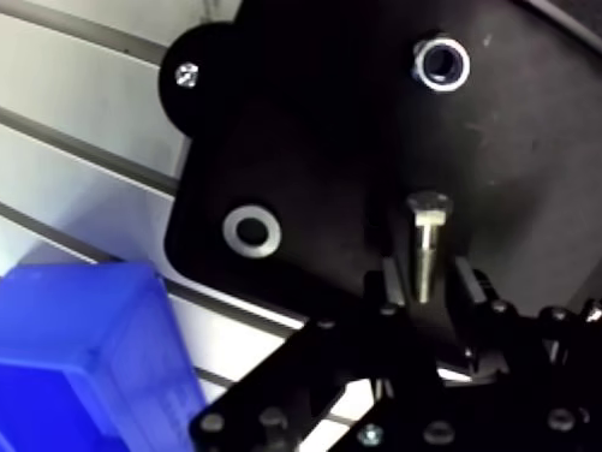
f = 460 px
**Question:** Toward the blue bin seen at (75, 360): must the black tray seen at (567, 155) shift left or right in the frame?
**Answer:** left

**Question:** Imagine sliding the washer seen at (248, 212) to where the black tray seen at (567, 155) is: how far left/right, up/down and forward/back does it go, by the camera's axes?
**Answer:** 4.9 inches right, 0.9 inches up, 0.5 inches back

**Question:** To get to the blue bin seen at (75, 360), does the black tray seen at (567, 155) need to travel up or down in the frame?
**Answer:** down

